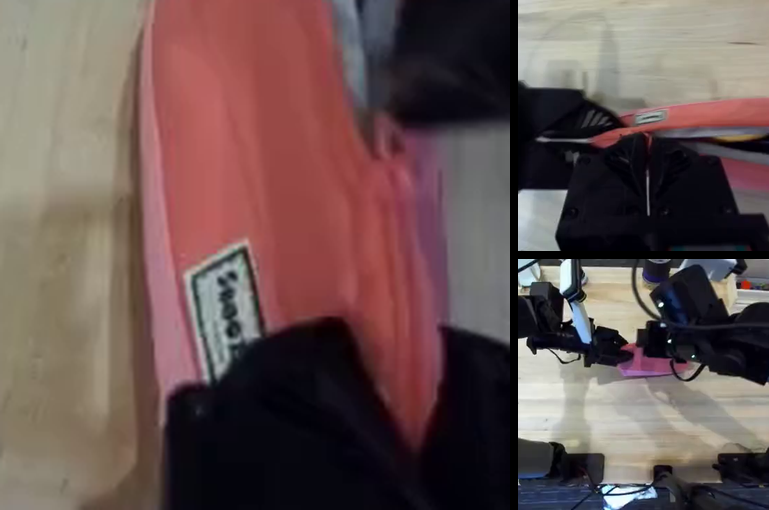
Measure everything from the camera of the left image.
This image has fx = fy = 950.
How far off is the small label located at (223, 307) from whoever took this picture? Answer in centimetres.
Roughly 21.8 centimetres
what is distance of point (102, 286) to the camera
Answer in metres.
Roughly 0.290 metres
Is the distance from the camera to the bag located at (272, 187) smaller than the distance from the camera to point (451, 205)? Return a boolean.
True
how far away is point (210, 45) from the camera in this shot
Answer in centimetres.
Roughly 23.4 centimetres
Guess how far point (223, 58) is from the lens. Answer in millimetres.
Roughly 229 millimetres
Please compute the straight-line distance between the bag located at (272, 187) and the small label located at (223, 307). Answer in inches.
Roughly 1.2 inches
